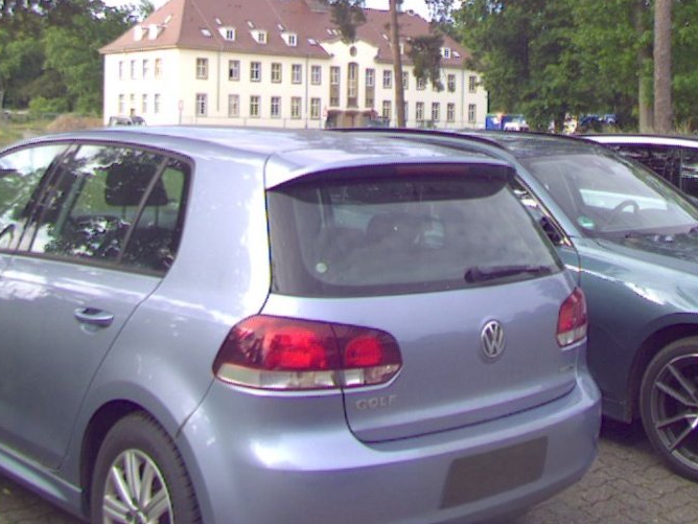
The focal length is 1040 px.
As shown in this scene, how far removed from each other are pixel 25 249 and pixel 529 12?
75.3m

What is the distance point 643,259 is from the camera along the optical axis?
194 inches

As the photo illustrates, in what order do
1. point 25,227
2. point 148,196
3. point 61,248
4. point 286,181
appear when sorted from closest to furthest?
1. point 286,181
2. point 148,196
3. point 61,248
4. point 25,227

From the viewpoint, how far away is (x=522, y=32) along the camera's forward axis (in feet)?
255

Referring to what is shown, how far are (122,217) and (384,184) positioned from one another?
39.7 inches

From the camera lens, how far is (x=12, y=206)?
4103mm

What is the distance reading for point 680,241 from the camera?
5.10m

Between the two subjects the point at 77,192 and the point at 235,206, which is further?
the point at 77,192

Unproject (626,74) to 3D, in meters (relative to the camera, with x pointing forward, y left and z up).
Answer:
(54.55, -14.76, 9.59)

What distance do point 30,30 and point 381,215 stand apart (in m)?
50.1

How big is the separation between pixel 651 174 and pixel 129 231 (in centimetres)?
392

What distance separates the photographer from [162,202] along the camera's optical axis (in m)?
3.43

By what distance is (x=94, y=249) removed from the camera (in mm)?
3601

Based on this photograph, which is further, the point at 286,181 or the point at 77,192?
the point at 77,192

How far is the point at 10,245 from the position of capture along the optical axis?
4026 millimetres

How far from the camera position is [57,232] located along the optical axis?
3885 mm

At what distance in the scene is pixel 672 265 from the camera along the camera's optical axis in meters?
4.80

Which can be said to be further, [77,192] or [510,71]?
[510,71]

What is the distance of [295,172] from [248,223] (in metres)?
0.20

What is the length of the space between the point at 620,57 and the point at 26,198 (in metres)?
50.8

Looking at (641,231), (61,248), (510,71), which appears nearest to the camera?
(61,248)

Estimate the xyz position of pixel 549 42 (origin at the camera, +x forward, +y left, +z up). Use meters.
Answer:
(77.84, -15.28, 16.09)

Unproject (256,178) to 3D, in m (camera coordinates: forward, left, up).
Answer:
(3.18, 0.28, 0.25)
